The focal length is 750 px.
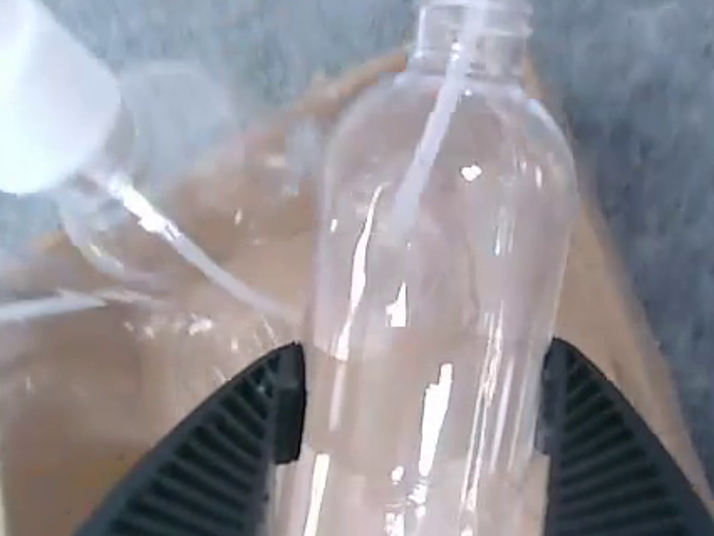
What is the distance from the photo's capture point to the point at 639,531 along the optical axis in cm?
8.7

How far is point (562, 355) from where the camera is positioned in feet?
0.412

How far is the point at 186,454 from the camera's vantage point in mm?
102

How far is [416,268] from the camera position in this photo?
0.127 metres

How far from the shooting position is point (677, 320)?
17.2 cm

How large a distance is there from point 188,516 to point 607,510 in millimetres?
50

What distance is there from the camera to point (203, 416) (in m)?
0.110

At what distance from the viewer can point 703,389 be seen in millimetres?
167

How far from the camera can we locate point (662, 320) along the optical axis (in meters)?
0.174

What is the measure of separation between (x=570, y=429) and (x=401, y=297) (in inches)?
1.42

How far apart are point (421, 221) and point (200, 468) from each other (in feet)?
0.172

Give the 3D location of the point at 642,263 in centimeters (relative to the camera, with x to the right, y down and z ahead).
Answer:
(7.0, -0.1, 17.9)

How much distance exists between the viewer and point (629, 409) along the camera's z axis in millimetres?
110

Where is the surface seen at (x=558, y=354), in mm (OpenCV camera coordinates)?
(34, 15, 127)

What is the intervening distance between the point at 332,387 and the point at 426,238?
3.0 centimetres

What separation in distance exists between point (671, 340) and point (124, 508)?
12.9cm

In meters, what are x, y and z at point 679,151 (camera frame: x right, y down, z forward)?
(0.079, -0.028, 0.178)
